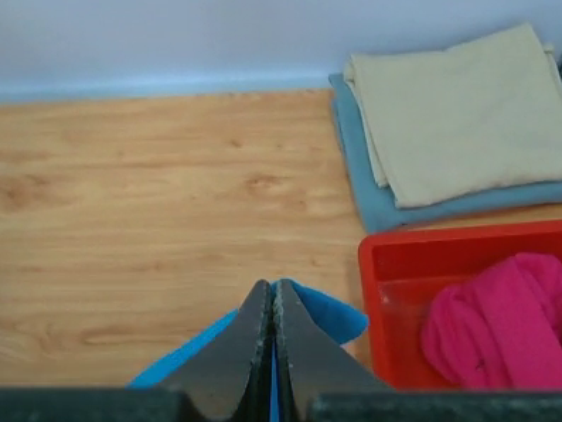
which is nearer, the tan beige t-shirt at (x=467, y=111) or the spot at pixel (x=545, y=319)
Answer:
spot at pixel (x=545, y=319)
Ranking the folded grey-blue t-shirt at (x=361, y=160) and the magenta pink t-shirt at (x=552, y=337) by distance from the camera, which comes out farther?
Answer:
folded grey-blue t-shirt
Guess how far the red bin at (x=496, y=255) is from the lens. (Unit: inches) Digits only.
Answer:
21.7
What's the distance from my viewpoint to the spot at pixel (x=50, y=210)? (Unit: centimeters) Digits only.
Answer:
67.1
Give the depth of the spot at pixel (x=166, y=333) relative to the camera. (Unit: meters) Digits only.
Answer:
0.578
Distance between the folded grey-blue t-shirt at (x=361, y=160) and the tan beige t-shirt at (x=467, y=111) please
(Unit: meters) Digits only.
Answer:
0.135
